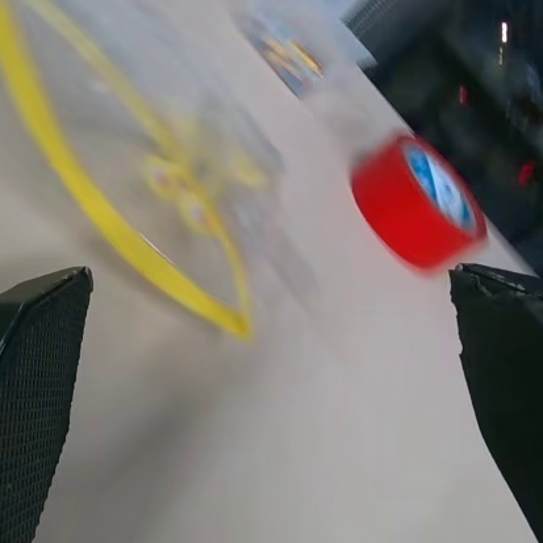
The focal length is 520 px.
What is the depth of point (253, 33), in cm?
43.7
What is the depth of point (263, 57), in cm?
43.4
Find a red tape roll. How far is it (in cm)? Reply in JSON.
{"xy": [417, 204], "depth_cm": 36.0}
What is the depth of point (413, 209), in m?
0.362
